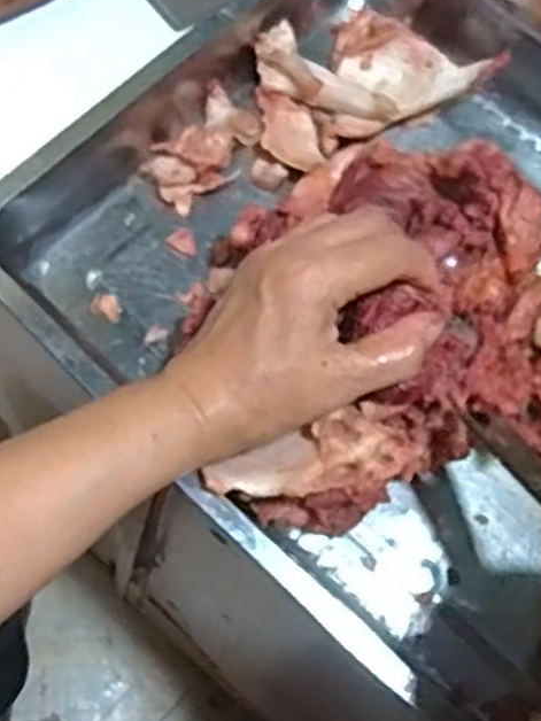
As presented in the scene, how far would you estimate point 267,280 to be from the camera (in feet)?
1.256

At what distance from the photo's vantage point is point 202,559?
1105 mm

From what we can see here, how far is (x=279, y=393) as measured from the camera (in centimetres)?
38.1

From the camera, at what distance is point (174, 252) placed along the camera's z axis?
1.687ft

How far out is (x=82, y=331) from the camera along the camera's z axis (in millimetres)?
483

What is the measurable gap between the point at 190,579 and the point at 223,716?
0.554ft

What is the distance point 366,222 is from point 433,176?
3.32 inches

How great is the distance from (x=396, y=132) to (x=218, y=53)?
120 millimetres

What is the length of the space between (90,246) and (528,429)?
25.3cm

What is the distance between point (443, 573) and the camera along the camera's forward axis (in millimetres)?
466

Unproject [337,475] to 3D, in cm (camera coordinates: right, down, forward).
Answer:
(2.9, 5.4, 41.5)

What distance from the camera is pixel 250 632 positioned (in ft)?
3.637

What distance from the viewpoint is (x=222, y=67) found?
0.552m

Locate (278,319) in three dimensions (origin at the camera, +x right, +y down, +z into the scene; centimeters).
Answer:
(0.2, -1.6, 37.9)

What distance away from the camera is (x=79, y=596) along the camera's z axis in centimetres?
107.3

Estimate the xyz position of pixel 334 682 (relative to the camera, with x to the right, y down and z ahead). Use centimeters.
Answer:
(7.7, 40.1, 110.6)
